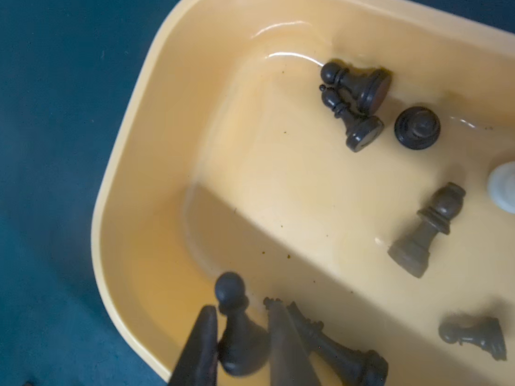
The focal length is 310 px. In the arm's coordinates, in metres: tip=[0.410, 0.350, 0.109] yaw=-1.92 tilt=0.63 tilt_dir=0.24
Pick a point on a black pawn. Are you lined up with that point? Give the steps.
Black pawn: pixel (238, 336)
Spot straight below the gripper: (233, 326)
Gap right in the picture ≈ 0.004 m
Gap up in the picture ≈ 0.001 m
Picture right, in the arm's axes = (cos(yaw), sin(yaw)) = (cos(-1.92), sin(-1.92)) = (-0.342, -0.940)
Picture up, in the arm's axes = (-sin(yaw), cos(yaw)) = (0.940, -0.342)
Move = gap right × picture right + gap up × picture up = 0.004 × (-0.342, -0.940) + 0.001 × (0.940, -0.342) = (0.000, -0.004) m
New position = tip + move = (0.410, 0.350) + (0.000, -0.004) = (0.410, 0.346) m
Distance to move = √(0.000² + (-0.004)²) = 0.004 m
Lined up (within 0.02 m)? 0.004 < 0.02, so yes
